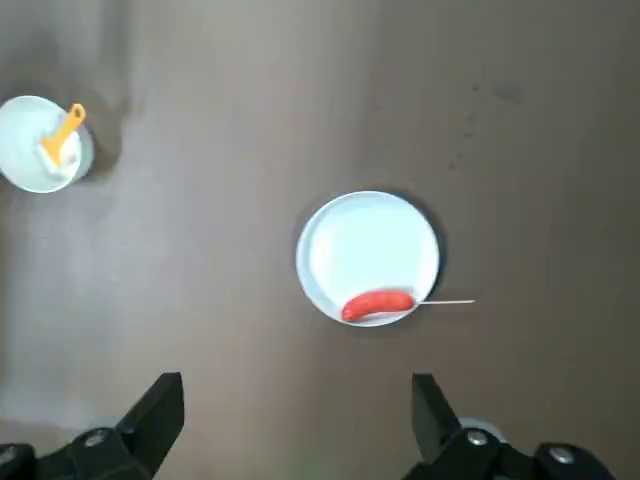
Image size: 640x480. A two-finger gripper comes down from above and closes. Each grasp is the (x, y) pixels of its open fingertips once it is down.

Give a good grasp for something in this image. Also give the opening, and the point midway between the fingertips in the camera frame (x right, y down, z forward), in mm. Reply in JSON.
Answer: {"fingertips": [[372, 276], [404, 324]], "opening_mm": 83, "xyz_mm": [92, 81, 530]}

